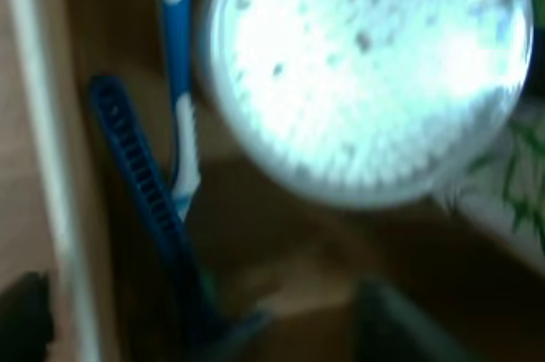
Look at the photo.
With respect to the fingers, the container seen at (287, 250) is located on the right.
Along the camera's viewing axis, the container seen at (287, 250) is 0.220 m out.
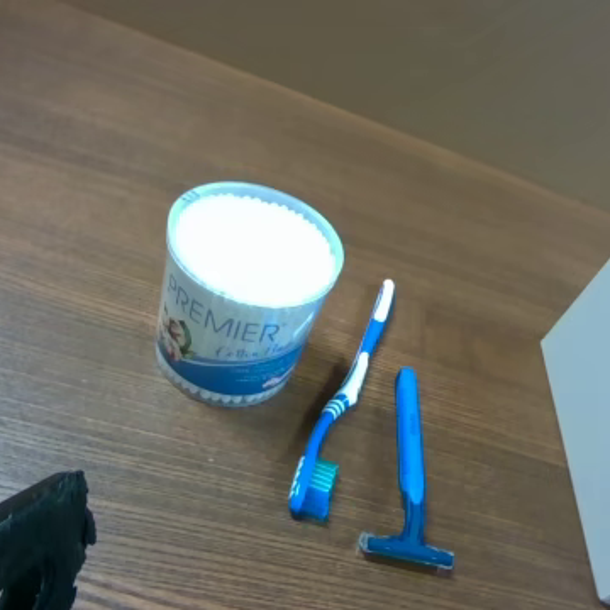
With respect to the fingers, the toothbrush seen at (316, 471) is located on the left.
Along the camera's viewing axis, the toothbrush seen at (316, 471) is 0.254 m out.
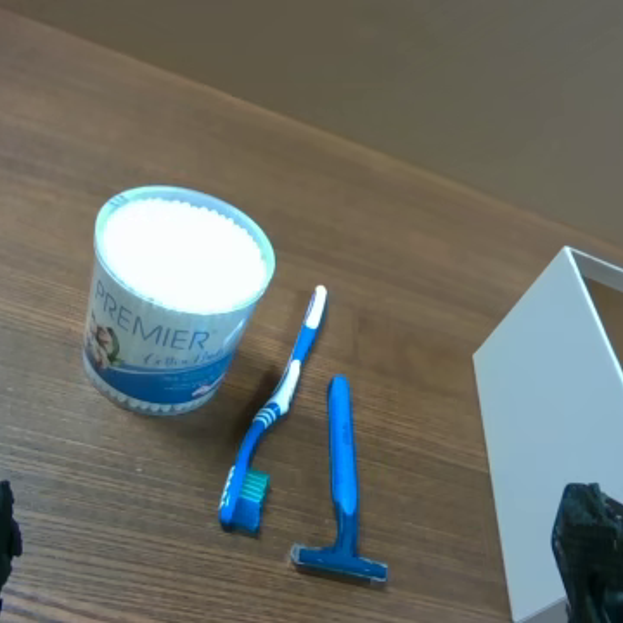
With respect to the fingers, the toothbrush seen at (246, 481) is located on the left.
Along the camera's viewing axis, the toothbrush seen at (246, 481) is 0.254 m out.
